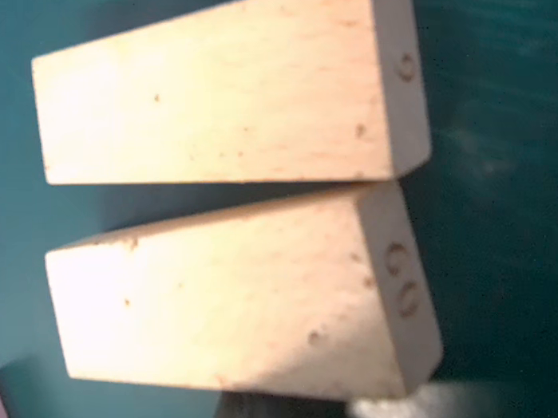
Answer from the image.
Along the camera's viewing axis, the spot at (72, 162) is 0.10 m out.
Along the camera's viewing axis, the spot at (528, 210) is 0.07 m out.
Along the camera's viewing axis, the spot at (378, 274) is 0.07 m out.
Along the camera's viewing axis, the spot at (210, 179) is 0.08 m out.
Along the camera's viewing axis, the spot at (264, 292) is 0.08 m out.
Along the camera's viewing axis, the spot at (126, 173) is 0.09 m out.
